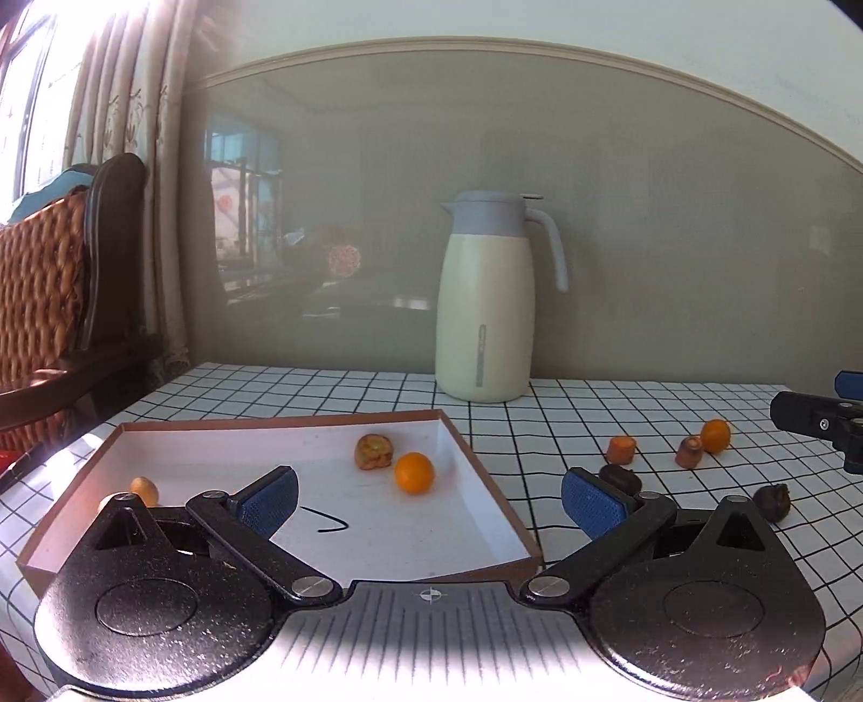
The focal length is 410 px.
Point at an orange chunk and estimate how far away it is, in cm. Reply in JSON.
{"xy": [622, 450], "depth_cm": 36.8}
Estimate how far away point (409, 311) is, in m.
0.638
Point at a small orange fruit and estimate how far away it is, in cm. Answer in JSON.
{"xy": [414, 473], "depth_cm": 32.0}
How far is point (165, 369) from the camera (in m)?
0.645
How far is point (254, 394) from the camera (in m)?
0.526
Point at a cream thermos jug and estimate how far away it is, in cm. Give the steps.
Position in the image: (486, 303)
Endpoints: (496, 402), (508, 192)
Apparent size = √((508 - 496)² + (402 - 192)²) = 210 px
Physical size ≈ 26.8 cm
Distance from the camera = focal length × physical size / apparent size = 410 × 26.8 / 210 = 52.3 cm
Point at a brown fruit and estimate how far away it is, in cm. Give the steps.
Position in the image: (374, 451)
Endpoints: (354, 451), (393, 451)
Apparent size = 393 - 354 = 39 px
Physical size ≈ 3.5 cm
Distance from the camera = focal length × physical size / apparent size = 410 × 3.5 / 39 = 36.8 cm
